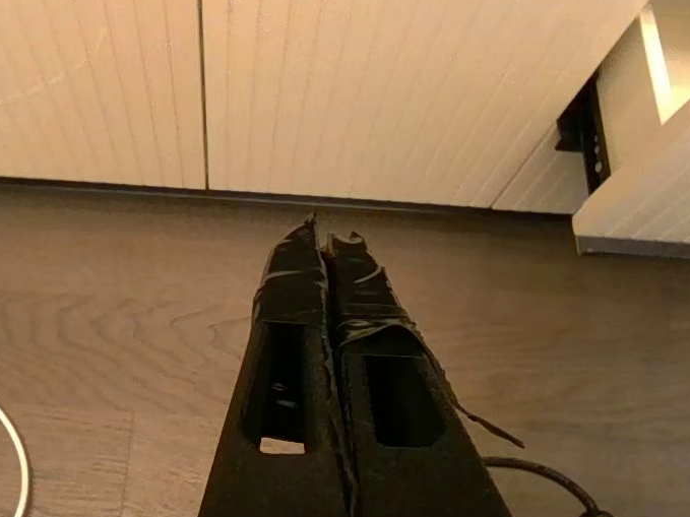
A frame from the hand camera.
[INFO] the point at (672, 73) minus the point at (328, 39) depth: 8.5 centimeters.
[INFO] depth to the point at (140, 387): 74.0 centimeters.
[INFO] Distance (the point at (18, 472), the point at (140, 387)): 15.9 centimeters.
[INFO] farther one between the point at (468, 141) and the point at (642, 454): The point at (642, 454).
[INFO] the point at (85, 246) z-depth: 80.2 centimeters.
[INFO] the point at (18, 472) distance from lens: 67.6 centimeters.
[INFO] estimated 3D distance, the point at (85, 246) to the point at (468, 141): 47.6 centimeters.
